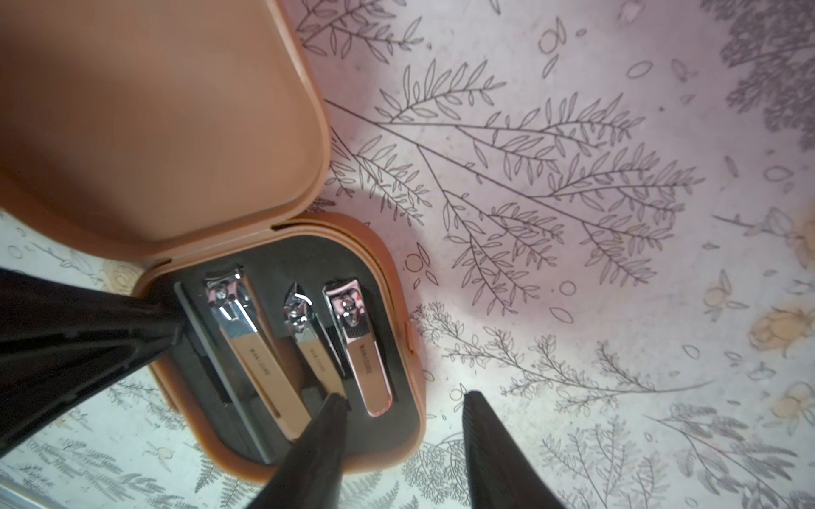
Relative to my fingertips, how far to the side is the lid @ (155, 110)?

My estimate is 7.5 centimetres left.

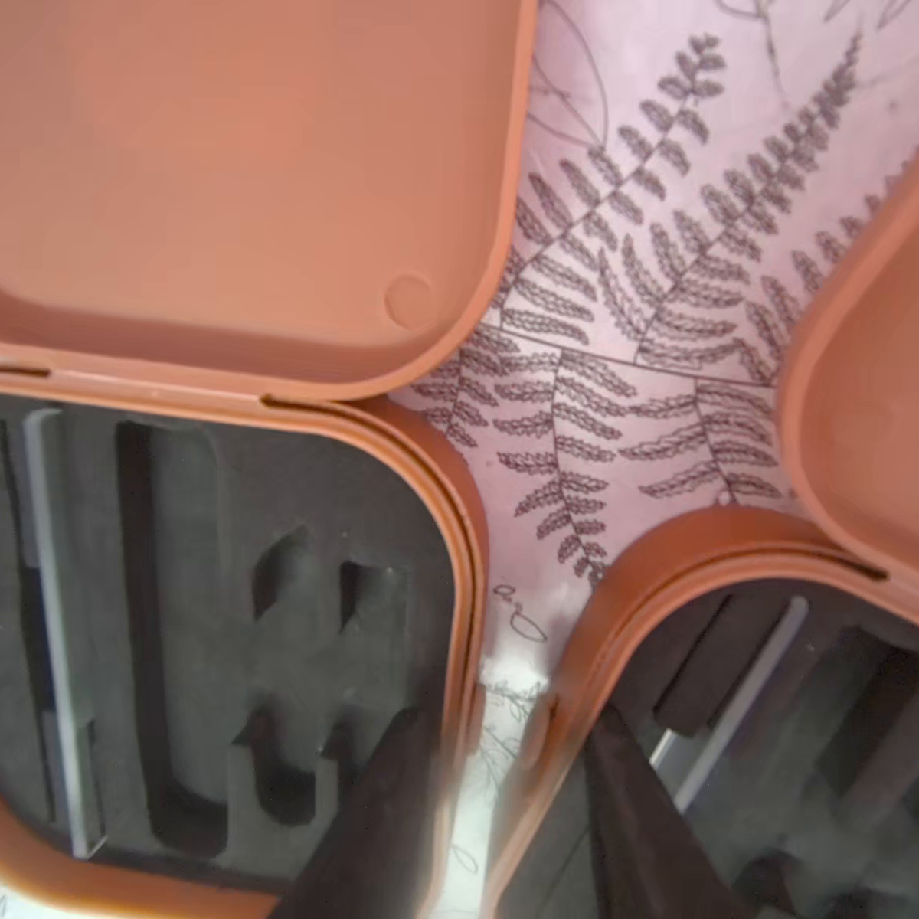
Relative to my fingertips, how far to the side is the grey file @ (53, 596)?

My estimate is 8.3 centimetres left.

